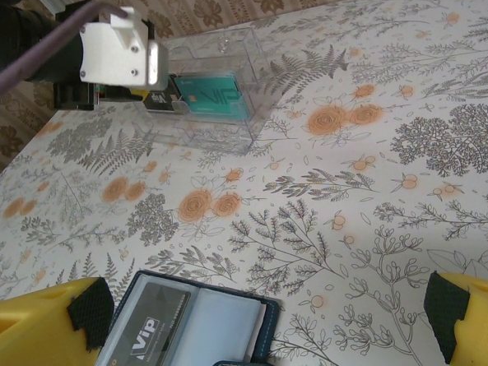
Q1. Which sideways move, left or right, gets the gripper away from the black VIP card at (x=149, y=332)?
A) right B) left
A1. A)

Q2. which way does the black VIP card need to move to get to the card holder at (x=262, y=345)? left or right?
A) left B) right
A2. B)

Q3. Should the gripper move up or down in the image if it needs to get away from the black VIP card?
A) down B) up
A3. B)

